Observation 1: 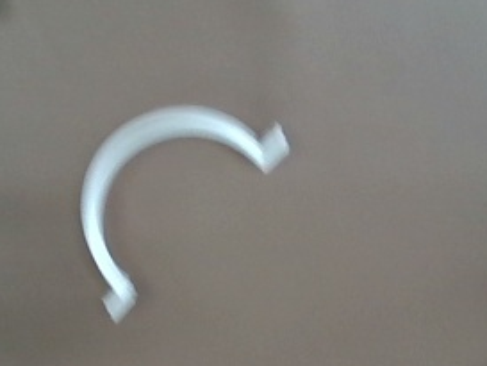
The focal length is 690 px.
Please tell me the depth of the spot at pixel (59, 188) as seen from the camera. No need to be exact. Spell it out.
five hundred fifty-five millimetres

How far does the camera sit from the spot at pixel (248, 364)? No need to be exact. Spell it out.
five hundred eighty-four millimetres

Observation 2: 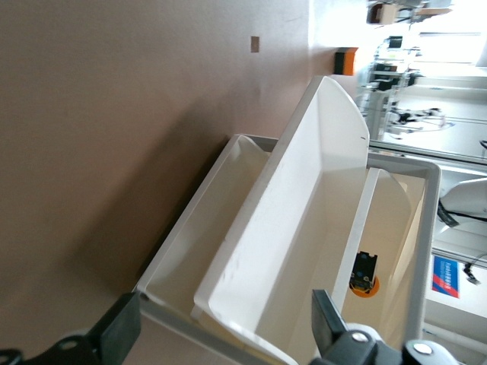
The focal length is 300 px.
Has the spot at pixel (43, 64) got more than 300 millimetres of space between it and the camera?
no

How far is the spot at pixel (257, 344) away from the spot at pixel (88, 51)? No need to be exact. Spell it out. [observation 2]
two hundred seventy-five millimetres

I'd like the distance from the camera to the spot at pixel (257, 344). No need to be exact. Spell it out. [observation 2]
two hundred thirty-eight millimetres

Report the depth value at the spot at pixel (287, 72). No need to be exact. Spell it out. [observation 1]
five hundred forty-six millimetres

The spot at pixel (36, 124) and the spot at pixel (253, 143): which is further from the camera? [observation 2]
the spot at pixel (253, 143)

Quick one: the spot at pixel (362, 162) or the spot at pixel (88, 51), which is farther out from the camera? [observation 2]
the spot at pixel (362, 162)

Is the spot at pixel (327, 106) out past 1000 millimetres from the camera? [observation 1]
no

